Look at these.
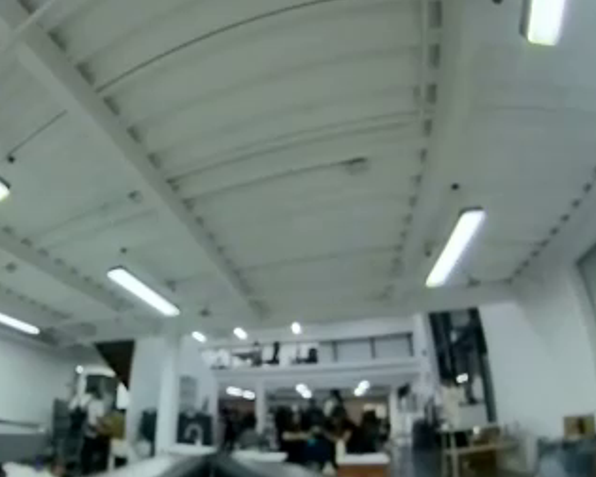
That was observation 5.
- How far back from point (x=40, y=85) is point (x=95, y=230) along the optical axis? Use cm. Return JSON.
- {"result_cm": 110}
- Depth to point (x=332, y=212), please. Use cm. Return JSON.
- {"result_cm": 257}
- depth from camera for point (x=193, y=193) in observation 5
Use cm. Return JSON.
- {"result_cm": 216}
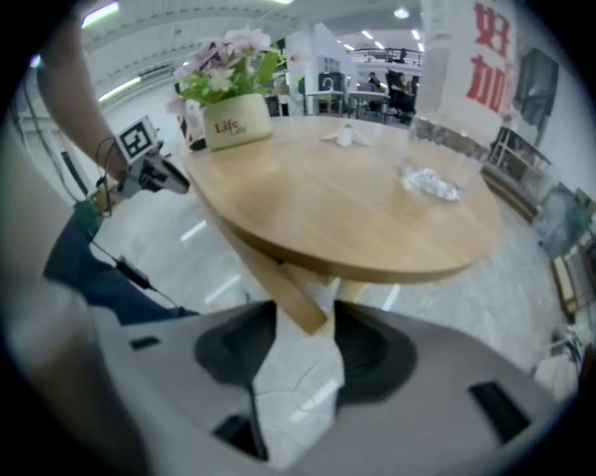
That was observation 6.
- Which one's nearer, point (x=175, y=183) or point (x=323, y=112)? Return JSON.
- {"result": "point (x=175, y=183)"}
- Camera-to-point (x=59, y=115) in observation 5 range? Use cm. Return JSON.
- {"result_cm": 137}
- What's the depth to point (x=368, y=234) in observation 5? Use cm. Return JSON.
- {"result_cm": 290}
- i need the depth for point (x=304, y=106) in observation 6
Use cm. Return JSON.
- {"result_cm": 290}
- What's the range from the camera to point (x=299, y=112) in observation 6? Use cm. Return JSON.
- {"result_cm": 293}
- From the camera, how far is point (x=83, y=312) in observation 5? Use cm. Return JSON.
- {"result_cm": 382}
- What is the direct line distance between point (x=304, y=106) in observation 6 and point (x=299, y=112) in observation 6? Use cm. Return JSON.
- {"result_cm": 24}
